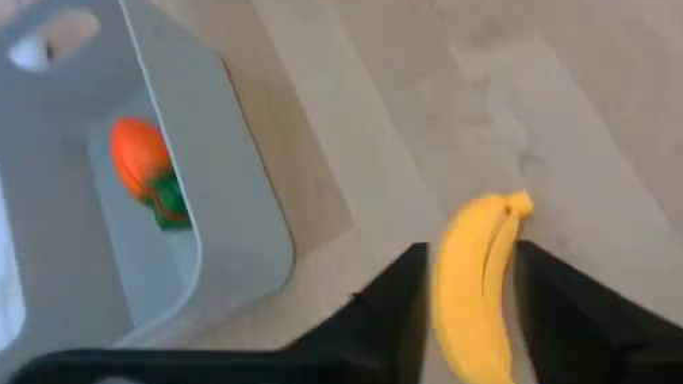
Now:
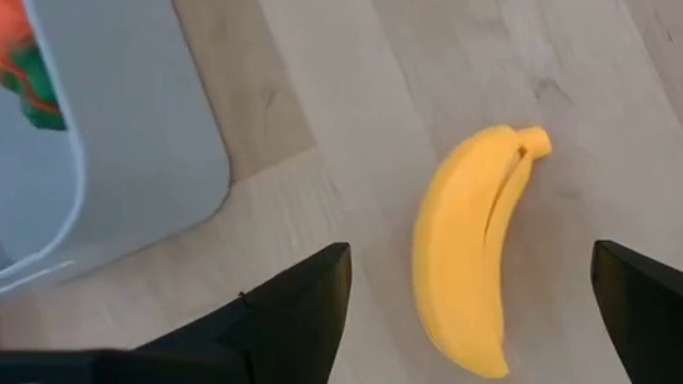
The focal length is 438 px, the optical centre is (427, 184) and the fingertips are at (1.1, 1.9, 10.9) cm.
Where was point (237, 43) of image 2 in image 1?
[295, 153]
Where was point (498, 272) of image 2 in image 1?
[498, 310]
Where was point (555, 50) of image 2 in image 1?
[528, 131]
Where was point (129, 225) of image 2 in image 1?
[226, 291]
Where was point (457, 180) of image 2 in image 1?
[458, 238]
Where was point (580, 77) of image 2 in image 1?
[552, 149]
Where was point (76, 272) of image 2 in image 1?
[187, 337]
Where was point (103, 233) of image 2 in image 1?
[211, 296]
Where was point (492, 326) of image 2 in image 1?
[498, 355]
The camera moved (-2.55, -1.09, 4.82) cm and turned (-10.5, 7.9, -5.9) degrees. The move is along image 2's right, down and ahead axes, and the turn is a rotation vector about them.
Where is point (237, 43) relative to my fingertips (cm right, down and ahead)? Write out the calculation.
In image 1: (295, 153)
Lens distortion: small
Without the rotation = (295, 153) rotated by (10.5, -7.9, 5.9) degrees = (228, 48)
Disparity in x = 228 - 237 = -9 px, too small to triangulate
Depth by eye ≈ 20.1 cm
Right of the camera = (x - centre x) * depth / focal length = (237 - 427) * 20.1 / 438 = -8.7 cm
Down from the camera = (y - centre y) * depth / focal length = (43 - 184) * 20.1 / 438 = -6.5 cm
Offset = (right, down, depth) - fingertips = (-8.7, -6.5, 20.1) - (1.1, 1.9, 10.9) = (-9.8, -8.4, 9.2) cm
Between the fingers? no
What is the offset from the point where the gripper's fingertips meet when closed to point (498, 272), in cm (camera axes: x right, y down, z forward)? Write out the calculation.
In image 1: (498, 310)
Lens distortion: small
Without the rotation = (498, 310) rotated by (10.5, -7.9, 5.9) degrees = (427, 229)
Disparity in x = 427 - 498 = -71 px
Pixels from centre = 427 - 427 = 0 px
Depth = (focal length * move right - pixels from centre * move ahead) / disparity = (438 * (-2.55) - 0 * 4.82) / (-71) = (-1116.9 - 0) / (-71) = -1116.9 / (-71) = 15.7 cm
Right of the camera = (x - centre x) * depth / focal length = (498 - 427) * 15.7 / 438 = 2.5 cm
Down from the camera = (y - centre y) * depth / focal length = (272 - 184) * 15.7 / 438 = 3.2 cm
Offset = (right, down, depth) - fingertips = (2.5, 3.2, 15.7) - (1.1, 1.9, 10.9) = (1.4, 1.3, 4.8) cm
Between the fingers? no
